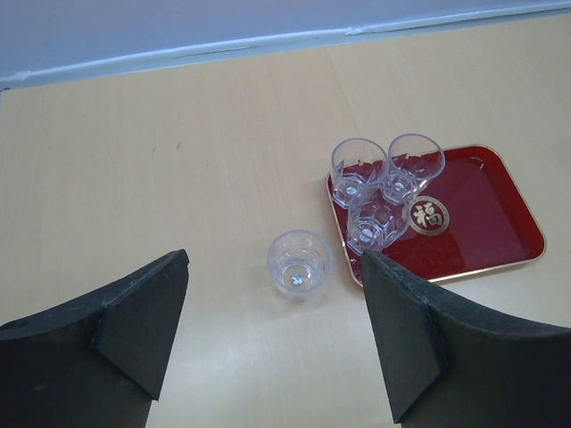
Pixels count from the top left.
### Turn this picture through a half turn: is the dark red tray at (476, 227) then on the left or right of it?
left

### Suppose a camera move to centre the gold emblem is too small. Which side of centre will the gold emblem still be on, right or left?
right

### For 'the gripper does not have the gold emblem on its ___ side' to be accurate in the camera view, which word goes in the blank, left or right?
left

